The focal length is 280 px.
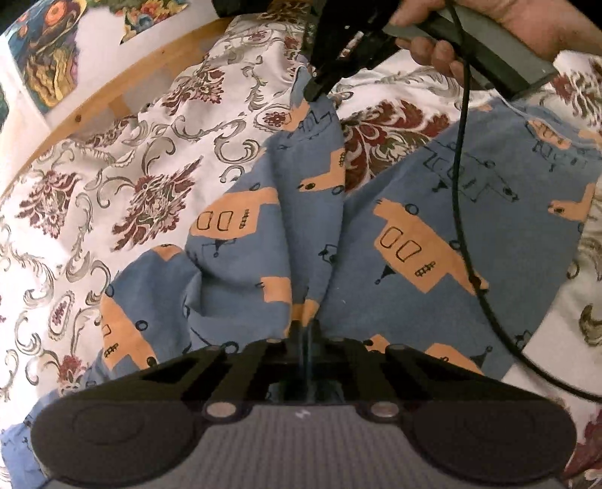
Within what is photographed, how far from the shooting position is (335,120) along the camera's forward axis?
0.779ft

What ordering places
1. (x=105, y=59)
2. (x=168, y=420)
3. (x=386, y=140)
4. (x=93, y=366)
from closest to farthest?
1. (x=168, y=420)
2. (x=93, y=366)
3. (x=386, y=140)
4. (x=105, y=59)

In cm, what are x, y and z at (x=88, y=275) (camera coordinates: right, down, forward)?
(-27.8, 2.0, 28.2)

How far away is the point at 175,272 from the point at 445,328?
17.8cm

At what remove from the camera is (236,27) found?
492 mm

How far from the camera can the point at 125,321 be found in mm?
164

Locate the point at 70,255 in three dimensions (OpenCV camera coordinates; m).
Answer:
(-0.368, -0.009, 0.327)

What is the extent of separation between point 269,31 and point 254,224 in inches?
18.43

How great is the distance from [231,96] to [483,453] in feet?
1.794

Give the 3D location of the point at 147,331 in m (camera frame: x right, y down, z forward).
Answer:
(-0.106, 0.048, 0.164)

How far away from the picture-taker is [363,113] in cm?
25.4

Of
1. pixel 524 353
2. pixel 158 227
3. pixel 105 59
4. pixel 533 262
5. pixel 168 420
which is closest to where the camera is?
pixel 168 420

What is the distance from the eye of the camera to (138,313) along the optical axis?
167 mm

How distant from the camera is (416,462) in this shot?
0.038m

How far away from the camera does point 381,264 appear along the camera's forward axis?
0.541 ft

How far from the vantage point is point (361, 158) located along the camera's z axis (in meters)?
0.232

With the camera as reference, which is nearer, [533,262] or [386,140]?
[533,262]

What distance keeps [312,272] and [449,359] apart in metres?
0.097

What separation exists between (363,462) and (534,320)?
13.8cm

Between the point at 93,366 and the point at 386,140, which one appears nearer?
the point at 93,366

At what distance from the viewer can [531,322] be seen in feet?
0.369

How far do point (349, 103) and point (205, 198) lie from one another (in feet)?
0.661

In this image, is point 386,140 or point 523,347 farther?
point 386,140
